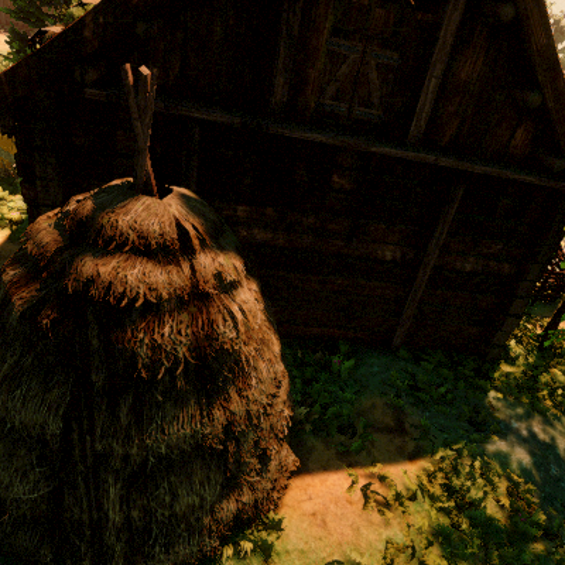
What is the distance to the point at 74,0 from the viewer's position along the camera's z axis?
12.5 meters

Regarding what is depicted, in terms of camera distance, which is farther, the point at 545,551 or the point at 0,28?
the point at 0,28

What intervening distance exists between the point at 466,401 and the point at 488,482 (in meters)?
1.66

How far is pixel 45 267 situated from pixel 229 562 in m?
3.18

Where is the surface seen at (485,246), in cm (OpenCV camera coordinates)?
(354, -61, 754)

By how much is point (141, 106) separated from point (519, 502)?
6.68m

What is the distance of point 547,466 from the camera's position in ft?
22.1

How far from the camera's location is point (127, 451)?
3651 mm

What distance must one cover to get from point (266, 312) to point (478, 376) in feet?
18.2

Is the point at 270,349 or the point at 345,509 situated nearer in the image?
the point at 270,349

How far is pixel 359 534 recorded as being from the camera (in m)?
5.06

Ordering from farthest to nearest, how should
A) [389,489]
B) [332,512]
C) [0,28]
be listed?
1. [0,28]
2. [389,489]
3. [332,512]

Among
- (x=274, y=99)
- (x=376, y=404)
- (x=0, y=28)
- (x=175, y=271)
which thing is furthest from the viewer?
(x=0, y=28)

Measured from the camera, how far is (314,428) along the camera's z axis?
20.6 ft

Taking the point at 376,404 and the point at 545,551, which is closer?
the point at 545,551

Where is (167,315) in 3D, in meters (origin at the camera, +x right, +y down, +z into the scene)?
(-0.88, 0.27, 3.65)

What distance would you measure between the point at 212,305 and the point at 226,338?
0.29m

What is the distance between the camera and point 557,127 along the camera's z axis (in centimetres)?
628

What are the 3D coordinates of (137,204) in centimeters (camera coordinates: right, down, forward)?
(-113, -61, 379)

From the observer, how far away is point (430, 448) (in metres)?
6.62

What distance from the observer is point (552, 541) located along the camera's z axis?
5.64 metres

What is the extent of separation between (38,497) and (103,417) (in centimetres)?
94

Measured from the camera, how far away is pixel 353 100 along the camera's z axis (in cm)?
658
